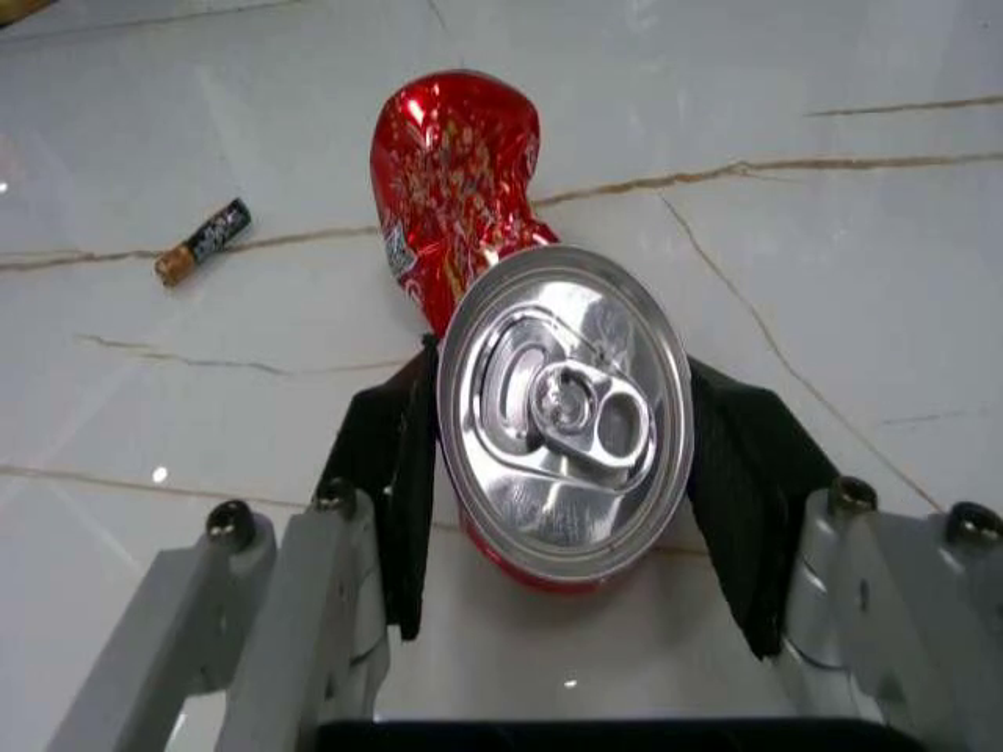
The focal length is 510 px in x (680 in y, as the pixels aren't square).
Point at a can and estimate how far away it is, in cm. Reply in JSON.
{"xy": [561, 390], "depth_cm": 10.9}
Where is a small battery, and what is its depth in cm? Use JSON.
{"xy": [228, 223], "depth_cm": 22.9}
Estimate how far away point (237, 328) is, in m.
0.196
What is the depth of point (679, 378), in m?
0.110
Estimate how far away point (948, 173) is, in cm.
16.3
